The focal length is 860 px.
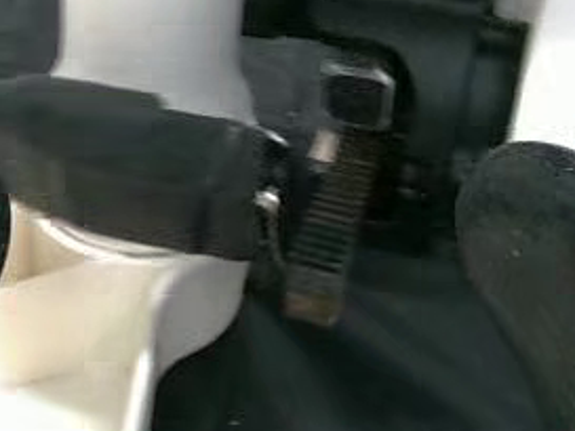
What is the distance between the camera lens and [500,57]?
0.14m

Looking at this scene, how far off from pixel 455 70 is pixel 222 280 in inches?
3.40

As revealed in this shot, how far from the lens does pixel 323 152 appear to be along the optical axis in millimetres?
145

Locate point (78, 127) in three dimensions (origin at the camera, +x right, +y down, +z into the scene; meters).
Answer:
(-0.032, -0.013, 0.127)

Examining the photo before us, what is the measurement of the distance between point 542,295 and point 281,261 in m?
0.06

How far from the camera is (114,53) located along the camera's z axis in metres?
0.16

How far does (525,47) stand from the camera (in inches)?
5.23

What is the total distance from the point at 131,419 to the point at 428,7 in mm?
102

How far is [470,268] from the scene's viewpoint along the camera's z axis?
107 mm

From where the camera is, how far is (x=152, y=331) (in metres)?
0.19

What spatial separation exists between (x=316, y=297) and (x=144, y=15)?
6.2cm

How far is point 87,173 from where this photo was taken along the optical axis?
124 millimetres

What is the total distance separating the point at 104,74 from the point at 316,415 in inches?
3.95

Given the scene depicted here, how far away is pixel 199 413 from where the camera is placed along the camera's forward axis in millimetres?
209

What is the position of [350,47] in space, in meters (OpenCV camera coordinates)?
(0.010, -0.027, 0.139)

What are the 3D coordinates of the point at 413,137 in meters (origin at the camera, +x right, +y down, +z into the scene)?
(0.020, -0.013, 0.141)

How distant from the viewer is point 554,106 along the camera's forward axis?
131mm
